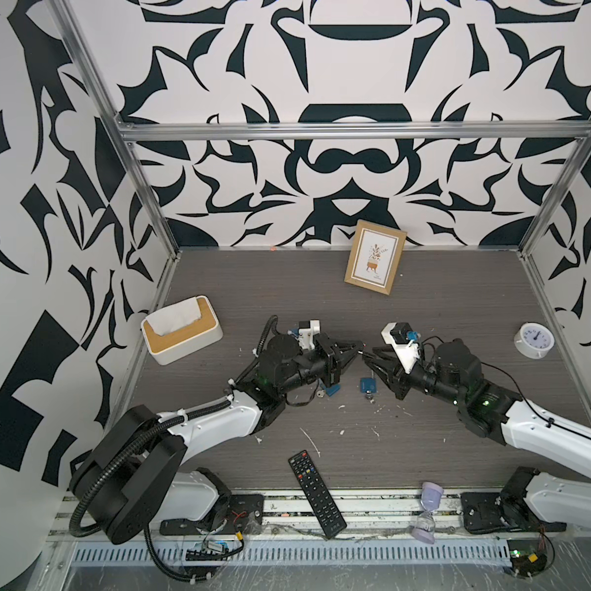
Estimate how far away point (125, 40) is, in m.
1.12
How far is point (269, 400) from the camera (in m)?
0.65
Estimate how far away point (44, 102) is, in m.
0.73
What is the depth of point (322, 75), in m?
0.87
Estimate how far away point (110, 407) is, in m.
0.94
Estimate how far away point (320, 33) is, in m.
0.80
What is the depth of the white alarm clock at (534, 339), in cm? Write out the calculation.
Edge pixels: (513, 339), (555, 339)
Actual span ~ 11.1 cm
Span in pixels = 555 - 513 = 42 px
Focal length ~ 370 px
Depth = focal length * actual span / span in pixels = 370 * 11.1 / 42 = 97.8 cm
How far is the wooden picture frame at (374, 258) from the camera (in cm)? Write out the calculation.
Edge pixels: (366, 290), (382, 225)
Actual span ~ 19.9 cm
Span in pixels = sqrt((382 - 366)**2 + (290 - 225)**2) = 67 px
Depth = focal length * actual span / span in pixels = 370 * 19.9 / 67 = 109.9 cm
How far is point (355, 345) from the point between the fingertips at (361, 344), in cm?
1.4
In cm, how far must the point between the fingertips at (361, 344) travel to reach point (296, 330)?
14.3
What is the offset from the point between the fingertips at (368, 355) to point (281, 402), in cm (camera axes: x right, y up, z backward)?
-16.5, -6.2, 11.4
